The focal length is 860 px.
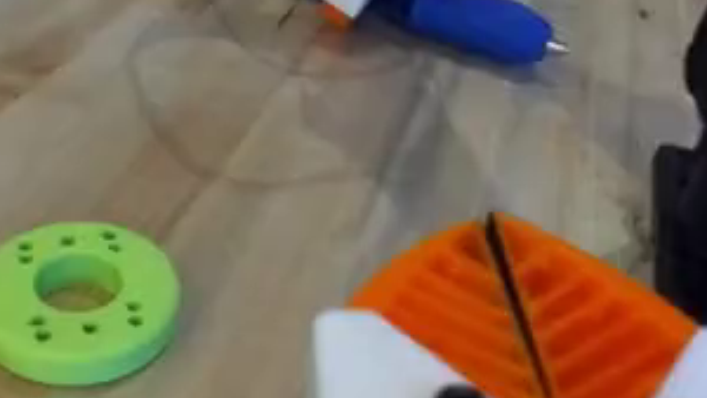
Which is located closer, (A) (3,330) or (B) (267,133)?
(A) (3,330)

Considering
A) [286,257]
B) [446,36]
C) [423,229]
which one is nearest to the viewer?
[286,257]

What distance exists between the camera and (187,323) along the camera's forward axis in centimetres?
38.5

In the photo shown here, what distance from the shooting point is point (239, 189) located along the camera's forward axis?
475 millimetres

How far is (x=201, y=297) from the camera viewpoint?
40.1 centimetres

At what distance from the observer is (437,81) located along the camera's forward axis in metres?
0.617

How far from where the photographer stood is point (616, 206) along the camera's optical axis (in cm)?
52.7

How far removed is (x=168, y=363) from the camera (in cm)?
36.4

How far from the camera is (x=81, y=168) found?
462 mm

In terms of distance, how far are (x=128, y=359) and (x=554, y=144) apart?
1.097 ft

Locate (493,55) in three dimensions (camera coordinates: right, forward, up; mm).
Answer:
(102, 647, 106)

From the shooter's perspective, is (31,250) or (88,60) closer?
(31,250)

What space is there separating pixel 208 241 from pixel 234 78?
17.2 cm

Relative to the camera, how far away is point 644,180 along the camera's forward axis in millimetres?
558

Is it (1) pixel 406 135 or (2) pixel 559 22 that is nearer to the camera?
(1) pixel 406 135

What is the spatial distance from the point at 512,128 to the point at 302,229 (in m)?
0.193

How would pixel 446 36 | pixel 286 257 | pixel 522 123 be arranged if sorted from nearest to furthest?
1. pixel 286 257
2. pixel 522 123
3. pixel 446 36

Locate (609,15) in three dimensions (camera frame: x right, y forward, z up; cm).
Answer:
(21.9, 77.1, 15.9)

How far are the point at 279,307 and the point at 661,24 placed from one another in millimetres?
511

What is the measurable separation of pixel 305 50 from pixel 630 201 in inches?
9.65

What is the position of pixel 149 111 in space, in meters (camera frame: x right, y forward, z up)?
(-0.126, 0.521, 0.054)

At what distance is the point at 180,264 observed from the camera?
416 mm

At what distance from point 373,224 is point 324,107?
0.122m
